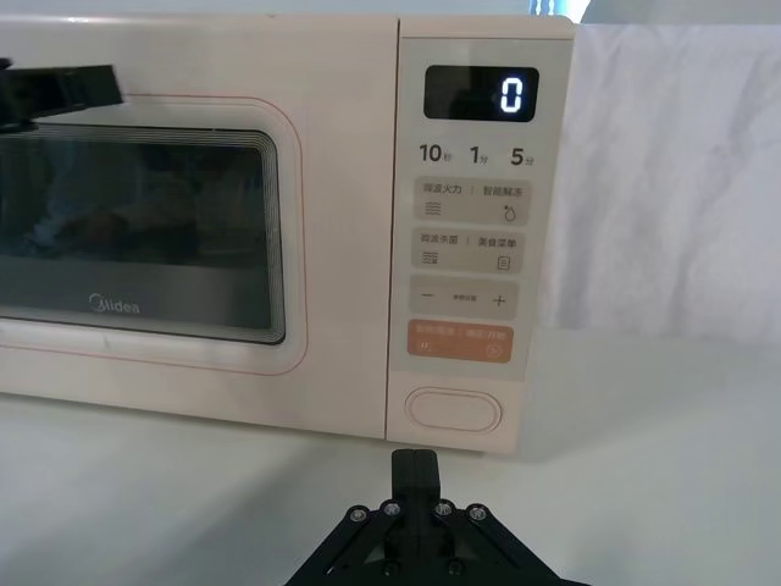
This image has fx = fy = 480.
Can you tell how far the button @ (435, 408) is from the camera?
[1] 78 mm
[2] 150 mm
[3] 290 mm
Answer: 3
Length of the button @ (435, 408)?
[1] 57 mm
[2] 118 mm
Answer: 1
